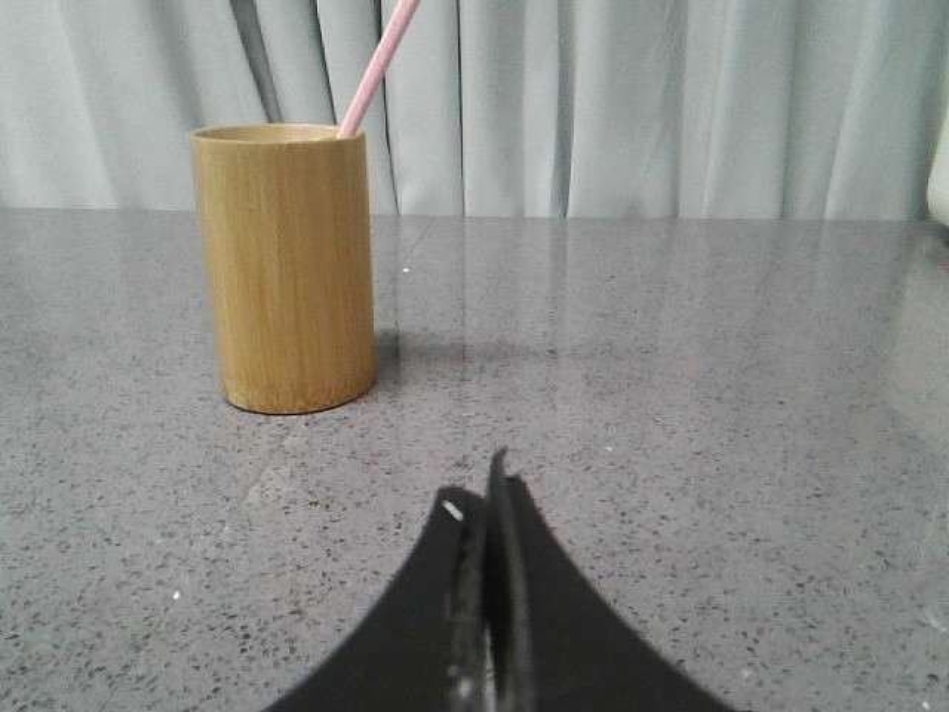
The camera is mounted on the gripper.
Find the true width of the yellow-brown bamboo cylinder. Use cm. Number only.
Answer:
7.6
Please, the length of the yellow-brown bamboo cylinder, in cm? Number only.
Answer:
15.0
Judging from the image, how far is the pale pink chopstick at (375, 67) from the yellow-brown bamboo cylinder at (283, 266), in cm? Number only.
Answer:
9.8
